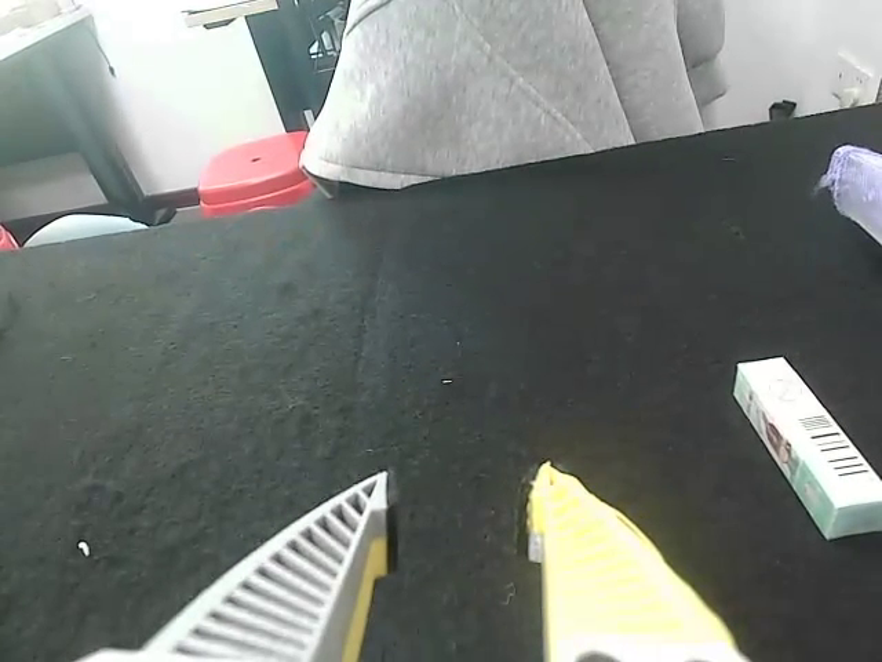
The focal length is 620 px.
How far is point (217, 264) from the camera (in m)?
0.351
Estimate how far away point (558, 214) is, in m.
0.330
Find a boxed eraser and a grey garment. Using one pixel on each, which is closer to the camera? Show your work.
Boxed eraser: at (806, 443), depth ≈ 19.3 cm
Grey garment: at (509, 83), depth ≈ 37.0 cm
Depths: 19.3 < 37.0
Answer: boxed eraser
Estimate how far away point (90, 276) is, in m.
0.365
